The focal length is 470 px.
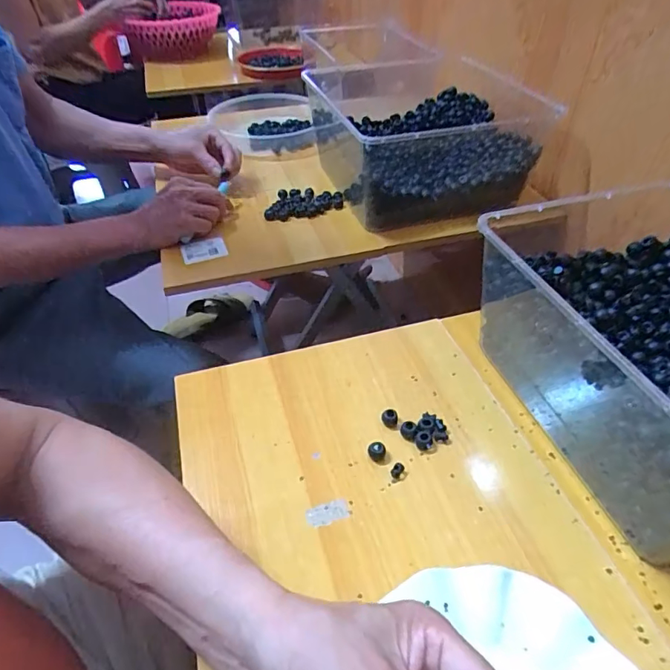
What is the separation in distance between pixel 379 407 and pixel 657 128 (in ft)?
1.72

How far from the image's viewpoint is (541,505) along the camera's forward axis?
0.38 m

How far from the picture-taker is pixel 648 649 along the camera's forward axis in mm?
309

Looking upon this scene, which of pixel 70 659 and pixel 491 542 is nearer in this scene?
pixel 70 659

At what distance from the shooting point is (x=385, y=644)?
22.8 cm

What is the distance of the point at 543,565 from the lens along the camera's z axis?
1.135 feet

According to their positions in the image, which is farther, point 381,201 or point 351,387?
point 381,201

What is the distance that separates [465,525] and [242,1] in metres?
1.43

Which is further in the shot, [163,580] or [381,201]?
[381,201]

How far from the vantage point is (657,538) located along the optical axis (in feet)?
1.08

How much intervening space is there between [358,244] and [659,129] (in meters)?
0.41

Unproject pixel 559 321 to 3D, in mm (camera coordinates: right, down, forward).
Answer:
(189, -12, 395)

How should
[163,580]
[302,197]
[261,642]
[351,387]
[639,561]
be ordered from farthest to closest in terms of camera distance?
[302,197] → [351,387] → [639,561] → [163,580] → [261,642]

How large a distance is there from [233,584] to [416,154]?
0.71m

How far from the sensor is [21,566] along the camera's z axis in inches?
16.07

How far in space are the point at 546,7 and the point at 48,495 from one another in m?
0.85

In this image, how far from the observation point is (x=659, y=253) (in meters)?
0.50

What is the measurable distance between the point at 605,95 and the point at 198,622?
77.0 centimetres

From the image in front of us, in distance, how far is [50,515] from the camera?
11.86 inches

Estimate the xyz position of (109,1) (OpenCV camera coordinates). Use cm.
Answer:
(-56.6, -83.8, 118.0)

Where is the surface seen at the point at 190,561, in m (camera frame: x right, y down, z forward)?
(-0.084, 0.132, 0.274)

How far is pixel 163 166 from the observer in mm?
811

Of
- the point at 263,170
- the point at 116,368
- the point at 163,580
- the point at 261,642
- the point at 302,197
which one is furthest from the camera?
the point at 263,170
